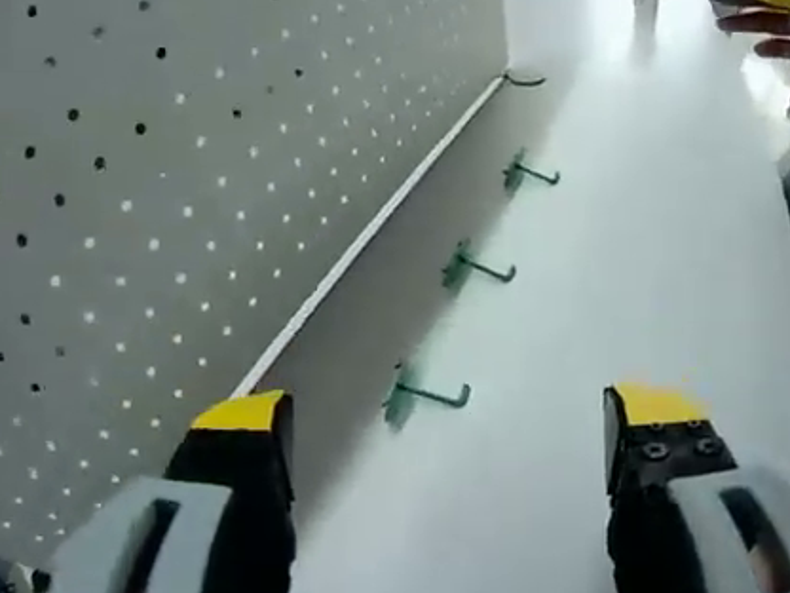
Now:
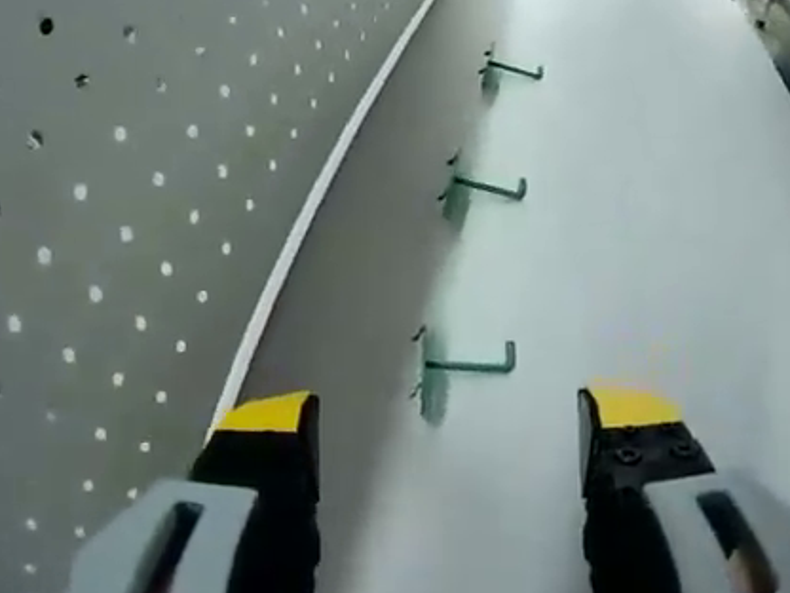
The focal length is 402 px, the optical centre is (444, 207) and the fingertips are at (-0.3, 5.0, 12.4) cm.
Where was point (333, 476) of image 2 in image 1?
[304, 475]
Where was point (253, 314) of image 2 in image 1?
[265, 351]
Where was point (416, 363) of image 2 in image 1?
[391, 385]
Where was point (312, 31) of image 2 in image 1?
[371, 120]
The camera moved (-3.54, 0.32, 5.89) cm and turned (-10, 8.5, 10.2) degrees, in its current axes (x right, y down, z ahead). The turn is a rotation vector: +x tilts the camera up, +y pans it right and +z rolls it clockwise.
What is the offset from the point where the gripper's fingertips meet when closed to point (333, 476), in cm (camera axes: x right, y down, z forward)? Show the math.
Match in image 1: (304, 475)
Lens distortion: too large to triangulate
Depth by eye ≈ 14.7 cm
Right of the camera ≈ -5.0 cm
Down from the camera ≈ 12.1 cm
Offset = (right, down, depth) - fingertips = (-5.0, 12.1, 14.7) - (-0.3, 5.0, 12.4) = (-4.7, 7.1, 2.3) cm
Between the fingers? no
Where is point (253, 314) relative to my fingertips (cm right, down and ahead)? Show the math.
Match in image 1: (265, 351)
Lens distortion: too large to triangulate
Depth by eye ≈ 19.3 cm
Right of the camera ≈ -10.3 cm
Down from the camera ≈ 5.7 cm
Offset = (right, down, depth) - fingertips = (-10.3, 5.7, 19.3) - (-0.3, 5.0, 12.4) = (-10.0, 0.7, 6.9) cm
Between the fingers? no
